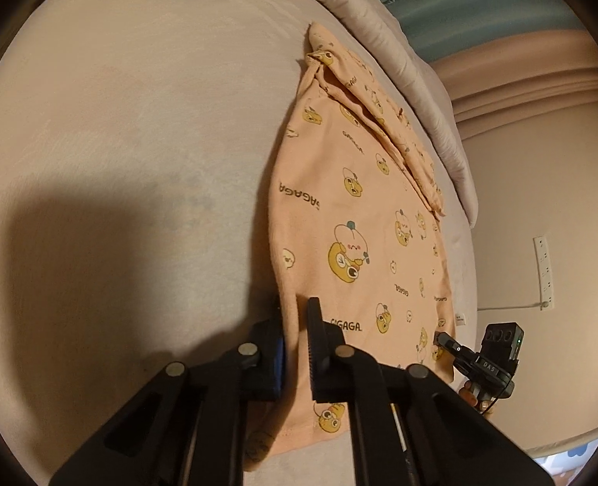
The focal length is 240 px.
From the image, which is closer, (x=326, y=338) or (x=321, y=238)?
(x=326, y=338)

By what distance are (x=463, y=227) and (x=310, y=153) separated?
2.711 ft

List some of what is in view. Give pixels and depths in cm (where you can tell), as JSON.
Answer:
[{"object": "white power strip", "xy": [544, 272]}, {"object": "grey bolster", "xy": [429, 108], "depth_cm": 49.9}, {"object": "peach shirt", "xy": [364, 239], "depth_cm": 19.0}, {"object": "pale bed sheet", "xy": [139, 154], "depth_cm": 8.9}]

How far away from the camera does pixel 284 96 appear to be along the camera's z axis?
6.69 inches

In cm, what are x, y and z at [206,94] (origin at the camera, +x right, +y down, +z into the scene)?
(-5.6, -9.0, 11.9)

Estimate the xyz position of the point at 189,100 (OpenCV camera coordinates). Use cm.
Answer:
(-6.2, -8.1, 11.0)

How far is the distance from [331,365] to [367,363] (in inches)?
0.49

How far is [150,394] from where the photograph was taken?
53mm

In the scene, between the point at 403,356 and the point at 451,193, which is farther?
the point at 451,193

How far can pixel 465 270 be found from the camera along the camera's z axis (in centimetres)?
62.7

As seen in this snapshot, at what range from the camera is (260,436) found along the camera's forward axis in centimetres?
8.3

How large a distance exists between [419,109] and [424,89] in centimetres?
5.8

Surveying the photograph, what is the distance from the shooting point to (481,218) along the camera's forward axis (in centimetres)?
123.5

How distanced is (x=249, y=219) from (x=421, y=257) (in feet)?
0.807

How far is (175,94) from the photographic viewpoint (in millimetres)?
105

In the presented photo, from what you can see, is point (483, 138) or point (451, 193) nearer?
point (451, 193)

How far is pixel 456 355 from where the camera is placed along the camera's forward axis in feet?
0.861

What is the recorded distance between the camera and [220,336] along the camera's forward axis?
0.102 metres
